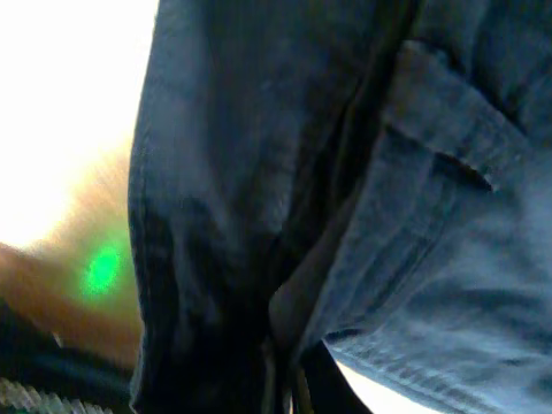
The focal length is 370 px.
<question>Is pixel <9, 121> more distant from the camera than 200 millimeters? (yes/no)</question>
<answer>no</answer>
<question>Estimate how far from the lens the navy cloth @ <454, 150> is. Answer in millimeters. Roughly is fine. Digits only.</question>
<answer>98</answer>
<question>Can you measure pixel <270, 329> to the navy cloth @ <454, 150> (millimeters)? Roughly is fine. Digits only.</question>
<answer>67</answer>
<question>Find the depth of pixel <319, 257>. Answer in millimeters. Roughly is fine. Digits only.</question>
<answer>107</answer>
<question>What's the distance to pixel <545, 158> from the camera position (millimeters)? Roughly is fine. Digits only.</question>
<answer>101</answer>
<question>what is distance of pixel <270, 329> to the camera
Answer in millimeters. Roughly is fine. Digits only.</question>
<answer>90</answer>
